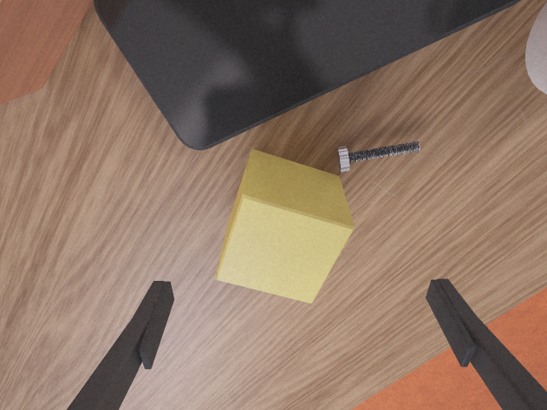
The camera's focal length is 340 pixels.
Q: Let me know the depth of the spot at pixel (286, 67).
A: 13.5 cm
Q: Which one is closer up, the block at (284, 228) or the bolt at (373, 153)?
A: the block
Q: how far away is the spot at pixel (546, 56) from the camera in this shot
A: 12.7 cm
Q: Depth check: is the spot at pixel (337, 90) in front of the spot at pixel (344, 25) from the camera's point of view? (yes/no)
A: no
